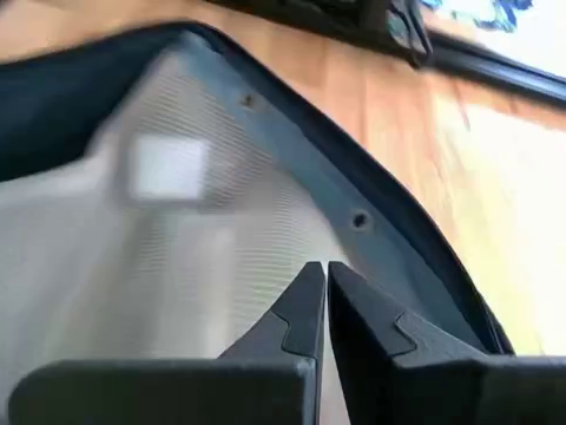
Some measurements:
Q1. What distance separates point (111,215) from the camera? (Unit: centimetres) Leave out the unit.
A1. 22.2

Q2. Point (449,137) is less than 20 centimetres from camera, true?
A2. no

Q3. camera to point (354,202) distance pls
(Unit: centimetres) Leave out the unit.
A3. 21.3

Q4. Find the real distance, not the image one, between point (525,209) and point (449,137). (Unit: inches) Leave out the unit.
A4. 4.2

